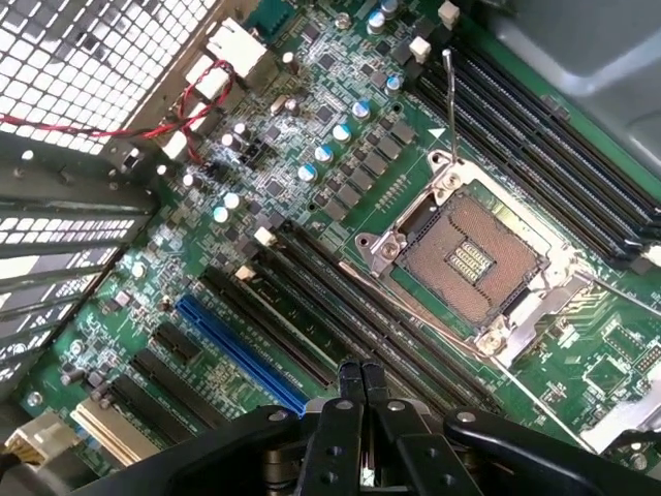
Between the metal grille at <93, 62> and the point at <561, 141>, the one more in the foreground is the metal grille at <93, 62>.
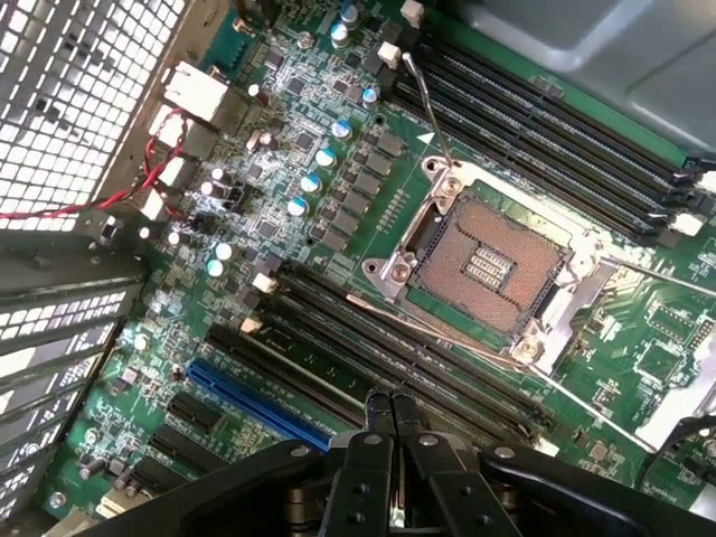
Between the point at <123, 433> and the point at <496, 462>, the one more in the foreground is the point at <496, 462>.
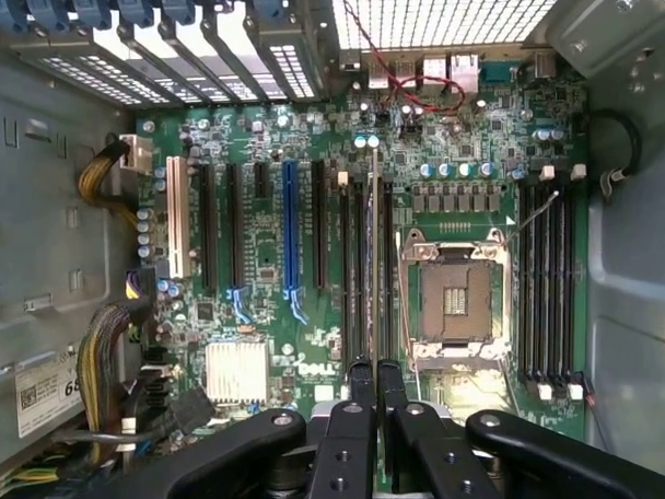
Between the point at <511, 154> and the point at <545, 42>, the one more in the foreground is the point at <545, 42>.
